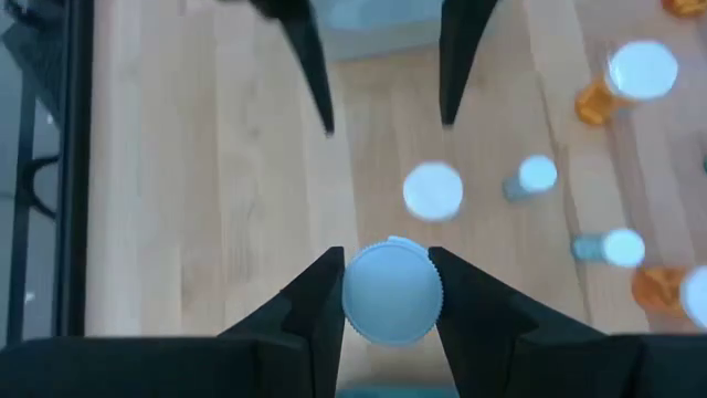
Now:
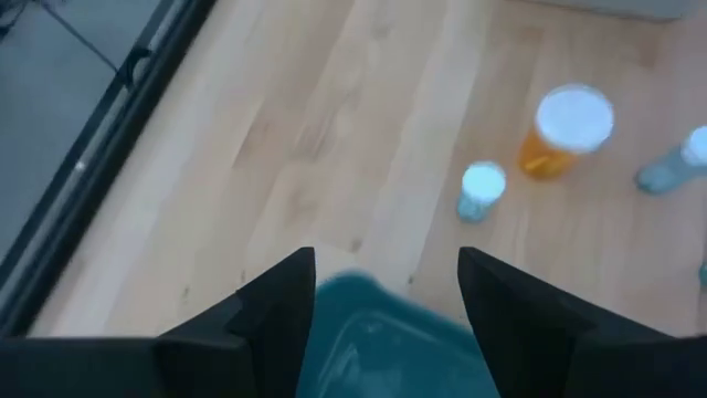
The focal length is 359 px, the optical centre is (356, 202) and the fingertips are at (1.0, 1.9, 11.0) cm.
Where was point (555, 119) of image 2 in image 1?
[420, 199]
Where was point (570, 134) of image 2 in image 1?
[436, 206]
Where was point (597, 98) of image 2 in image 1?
[445, 167]
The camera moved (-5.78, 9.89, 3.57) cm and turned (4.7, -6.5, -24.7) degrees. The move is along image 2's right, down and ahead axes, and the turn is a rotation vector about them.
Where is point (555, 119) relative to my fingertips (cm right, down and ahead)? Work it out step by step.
In image 1: (420, 199)
Lens distortion: small
With the camera's turn undone = (420, 199) rotated by (-4.7, 6.5, 24.7) degrees = (451, 265)
Shift in y = 265 - 119 = 146 px
Pixels from centre = 265 - 202 = 63 px
Depth = (focal length * move down - pixels from centre * move ahead) / shift = (359 * 9.89 - 63 * 3.57) / 146 = (3550.51 - 224.91) / 146 = 3325.6 / 146 = 22.8 cm
Right of the camera = (x - centre x) * depth / focal length = (555 - 356) * 22.8 / 359 = 12.6 cm
Down from the camera = (y - centre y) * depth / focal length = (119 - 202) * 22.8 / 359 = -5.3 cm
From the fingertips = (right, down, depth) - fingertips = (12.6, -5.3, 22.8) - (1.0, 1.9, 11.0) = (11.6, -7.2, 11.8) cm
Between the fingers? no
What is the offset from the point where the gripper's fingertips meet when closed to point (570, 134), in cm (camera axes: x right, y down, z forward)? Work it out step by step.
In image 1: (436, 206)
Lens distortion: small
With the camera's turn undone = (436, 206) rotated by (-4.7, 6.5, 24.7) degrees = (464, 279)
Shift in y = 279 - 134 = 145 px
Pixels from centre = 279 - 202 = 77 px
Depth = (focal length * move down - pixels from centre * move ahead) / shift = (359 * 9.89 - 77 * 3.57) / 145 = (3550.51 - 274.89) / 145 = 3275.62 / 145 = 22.6 cm
Right of the camera = (x - centre x) * depth / focal length = (570 - 356) * 22.6 / 359 = 13.5 cm
Down from the camera = (y - centre y) * depth / focal length = (134 - 202) * 22.6 / 359 = -4.3 cm
From the fingertips = (right, down, depth) - fingertips = (13.5, -4.3, 22.6) - (1.0, 1.9, 11.0) = (12.5, -6.2, 11.6) cm
Between the fingers? no
